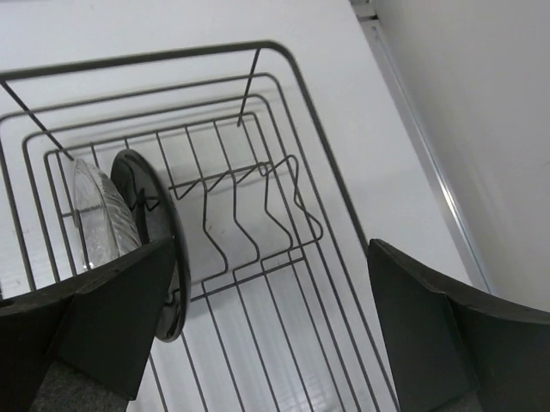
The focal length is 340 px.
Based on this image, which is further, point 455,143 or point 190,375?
point 455,143

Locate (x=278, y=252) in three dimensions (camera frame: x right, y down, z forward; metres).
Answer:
(-0.004, 0.053, 0.365)

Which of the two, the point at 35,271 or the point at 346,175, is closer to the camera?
the point at 35,271

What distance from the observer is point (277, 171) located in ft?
1.28

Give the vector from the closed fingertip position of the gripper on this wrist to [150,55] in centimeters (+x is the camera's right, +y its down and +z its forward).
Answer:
(-9.7, -13.5, 11.2)

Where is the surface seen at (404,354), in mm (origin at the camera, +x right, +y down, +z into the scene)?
(38, 47, 104)

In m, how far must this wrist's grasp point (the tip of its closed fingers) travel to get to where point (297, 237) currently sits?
0.23

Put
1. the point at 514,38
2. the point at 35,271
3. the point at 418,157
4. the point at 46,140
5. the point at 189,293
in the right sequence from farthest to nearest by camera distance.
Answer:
the point at 418,157 > the point at 514,38 > the point at 46,140 > the point at 35,271 > the point at 189,293

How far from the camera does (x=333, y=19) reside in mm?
470

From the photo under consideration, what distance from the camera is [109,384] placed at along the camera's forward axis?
0.10 metres

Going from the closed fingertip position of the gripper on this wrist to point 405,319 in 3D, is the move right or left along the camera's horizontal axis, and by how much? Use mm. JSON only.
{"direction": "right", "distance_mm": 44}

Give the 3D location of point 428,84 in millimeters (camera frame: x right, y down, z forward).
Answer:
(218, -178, 502)

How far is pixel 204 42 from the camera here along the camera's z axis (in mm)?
403

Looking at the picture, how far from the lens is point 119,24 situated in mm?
378

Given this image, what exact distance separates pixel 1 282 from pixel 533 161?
57.1 cm

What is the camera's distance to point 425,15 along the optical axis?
0.47 metres

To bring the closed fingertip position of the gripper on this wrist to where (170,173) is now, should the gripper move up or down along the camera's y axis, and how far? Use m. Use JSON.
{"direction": "up", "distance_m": 0.050}

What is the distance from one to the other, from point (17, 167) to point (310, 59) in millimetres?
351

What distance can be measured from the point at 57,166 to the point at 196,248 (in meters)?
0.16

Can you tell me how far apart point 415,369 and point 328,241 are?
29.2 centimetres

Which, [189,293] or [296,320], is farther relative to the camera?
[296,320]

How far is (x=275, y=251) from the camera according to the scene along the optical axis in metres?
0.37

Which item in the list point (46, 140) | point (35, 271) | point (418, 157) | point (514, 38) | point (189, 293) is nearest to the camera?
point (189, 293)

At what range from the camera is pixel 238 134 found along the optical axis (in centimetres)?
38.7

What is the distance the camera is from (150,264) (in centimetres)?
12.4

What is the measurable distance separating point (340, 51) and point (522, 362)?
1.544 ft

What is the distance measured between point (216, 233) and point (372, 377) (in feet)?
0.75
